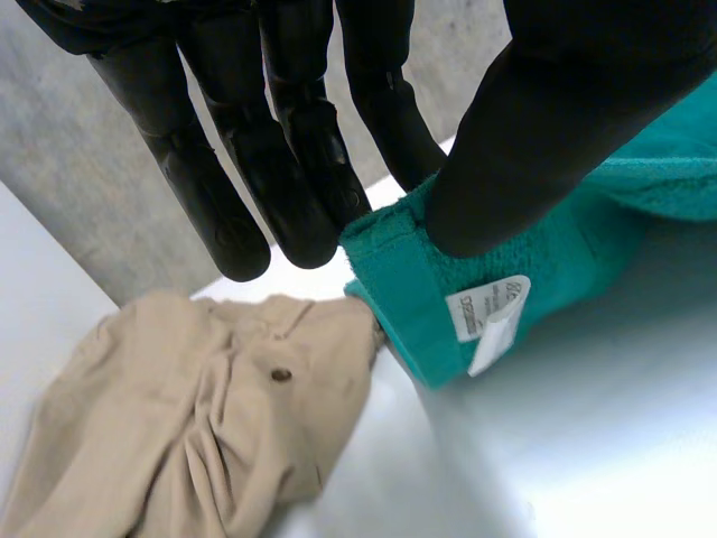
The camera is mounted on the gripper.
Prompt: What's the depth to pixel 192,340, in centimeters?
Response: Roughly 42.2 cm from the viewpoint.

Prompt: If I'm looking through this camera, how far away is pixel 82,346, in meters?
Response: 0.471 m from the camera.

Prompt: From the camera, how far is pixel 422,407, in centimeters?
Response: About 27.6 cm.

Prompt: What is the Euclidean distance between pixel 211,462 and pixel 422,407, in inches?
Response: About 5.2 in, straight-line.

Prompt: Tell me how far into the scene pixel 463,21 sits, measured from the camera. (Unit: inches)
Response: Looks like 26.7 in.

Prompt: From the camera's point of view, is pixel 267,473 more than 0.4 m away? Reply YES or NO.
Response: NO

